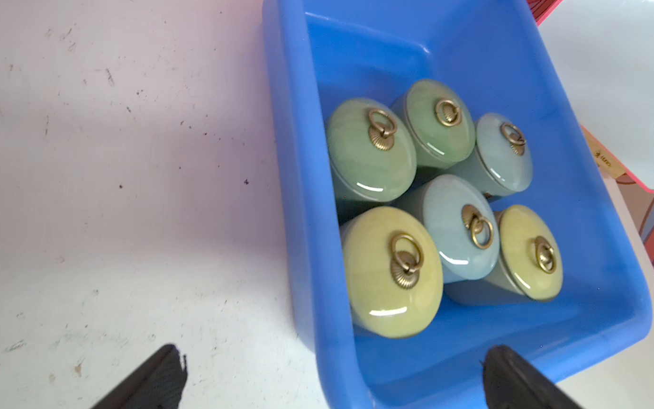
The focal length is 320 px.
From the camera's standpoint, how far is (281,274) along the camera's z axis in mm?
269

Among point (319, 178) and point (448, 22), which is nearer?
point (319, 178)

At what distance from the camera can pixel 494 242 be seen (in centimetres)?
25.1

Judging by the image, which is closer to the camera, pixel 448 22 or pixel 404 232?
pixel 404 232

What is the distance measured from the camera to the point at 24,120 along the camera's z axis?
22.2 cm

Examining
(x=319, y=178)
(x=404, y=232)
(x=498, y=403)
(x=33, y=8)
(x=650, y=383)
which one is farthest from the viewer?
(x=650, y=383)

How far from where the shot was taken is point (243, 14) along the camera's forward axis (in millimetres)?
329

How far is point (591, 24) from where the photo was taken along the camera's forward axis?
40.2 cm

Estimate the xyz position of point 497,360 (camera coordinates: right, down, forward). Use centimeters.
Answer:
(4.8, 4.1, 9.1)

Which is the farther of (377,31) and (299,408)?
(377,31)

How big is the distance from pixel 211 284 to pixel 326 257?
0.427 feet

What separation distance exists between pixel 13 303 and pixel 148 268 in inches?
2.79

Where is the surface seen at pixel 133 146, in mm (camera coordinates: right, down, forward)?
(-150, -43, 248)

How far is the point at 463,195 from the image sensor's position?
252mm

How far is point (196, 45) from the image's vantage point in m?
0.295

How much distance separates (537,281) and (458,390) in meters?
0.148

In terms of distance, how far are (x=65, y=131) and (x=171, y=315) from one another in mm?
147

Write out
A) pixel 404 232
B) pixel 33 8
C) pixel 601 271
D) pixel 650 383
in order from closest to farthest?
1. pixel 404 232
2. pixel 33 8
3. pixel 601 271
4. pixel 650 383

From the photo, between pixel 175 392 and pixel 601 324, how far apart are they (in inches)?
11.66

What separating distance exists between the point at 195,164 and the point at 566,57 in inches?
19.71

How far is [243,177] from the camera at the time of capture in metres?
0.278

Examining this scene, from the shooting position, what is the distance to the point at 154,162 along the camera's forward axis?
0.822 ft

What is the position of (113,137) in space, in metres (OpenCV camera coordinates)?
(-0.163, -0.048, 0.244)
